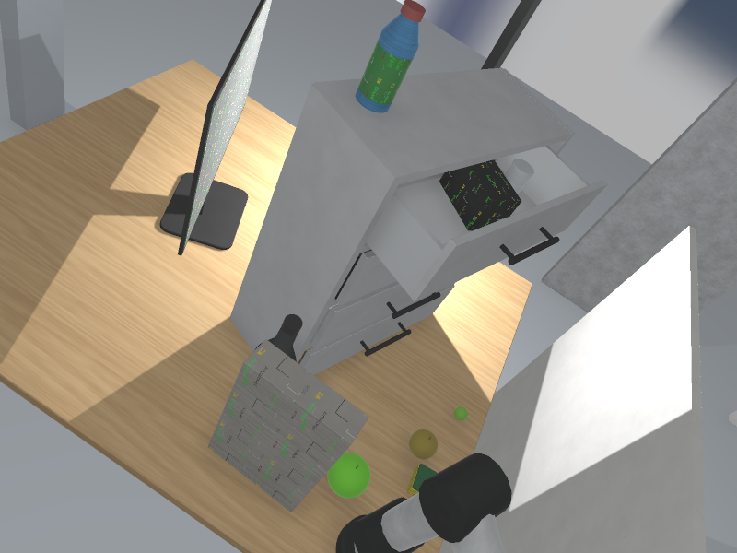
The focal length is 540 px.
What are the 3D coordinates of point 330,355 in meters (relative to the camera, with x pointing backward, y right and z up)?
(-1.107, -0.078, -0.160)

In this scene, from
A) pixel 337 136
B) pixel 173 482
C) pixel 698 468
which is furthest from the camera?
pixel 173 482

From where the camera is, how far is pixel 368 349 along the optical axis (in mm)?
1160

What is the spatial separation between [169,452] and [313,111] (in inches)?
24.97

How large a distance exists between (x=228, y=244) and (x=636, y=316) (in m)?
1.01

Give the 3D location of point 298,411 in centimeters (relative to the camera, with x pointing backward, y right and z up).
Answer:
(-77.8, -10.1, -19.3)

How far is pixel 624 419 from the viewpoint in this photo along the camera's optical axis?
1102 mm

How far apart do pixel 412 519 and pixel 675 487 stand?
421 millimetres

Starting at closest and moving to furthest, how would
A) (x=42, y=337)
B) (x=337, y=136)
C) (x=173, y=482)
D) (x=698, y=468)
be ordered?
(x=337, y=136) → (x=698, y=468) → (x=173, y=482) → (x=42, y=337)

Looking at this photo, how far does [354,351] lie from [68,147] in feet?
2.75

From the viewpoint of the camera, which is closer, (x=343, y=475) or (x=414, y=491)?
(x=343, y=475)

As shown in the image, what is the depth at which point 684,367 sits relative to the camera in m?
1.02

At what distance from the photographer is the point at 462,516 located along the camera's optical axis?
2.198ft

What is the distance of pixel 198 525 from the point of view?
67.96 inches

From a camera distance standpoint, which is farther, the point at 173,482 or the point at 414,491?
the point at 414,491

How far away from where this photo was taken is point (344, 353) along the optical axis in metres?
1.16

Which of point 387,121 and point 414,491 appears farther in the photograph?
point 414,491

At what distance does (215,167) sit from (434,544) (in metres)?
0.87

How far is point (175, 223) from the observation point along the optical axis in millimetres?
1270

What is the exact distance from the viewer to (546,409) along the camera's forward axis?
58.71 inches

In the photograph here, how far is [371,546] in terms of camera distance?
0.86 metres

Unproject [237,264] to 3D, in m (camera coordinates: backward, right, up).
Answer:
(-1.277, -0.308, 0.029)

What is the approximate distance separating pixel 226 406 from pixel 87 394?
11.23 inches
